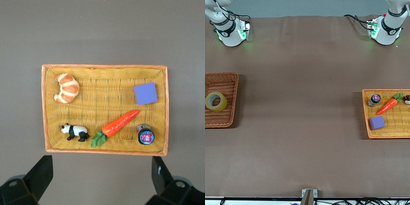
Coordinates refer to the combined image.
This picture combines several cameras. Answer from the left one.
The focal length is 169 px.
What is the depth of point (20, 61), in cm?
59.9
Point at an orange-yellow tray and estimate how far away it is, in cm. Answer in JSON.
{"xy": [102, 66], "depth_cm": 52.3}
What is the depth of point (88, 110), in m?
0.595
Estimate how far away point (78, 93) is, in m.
0.592
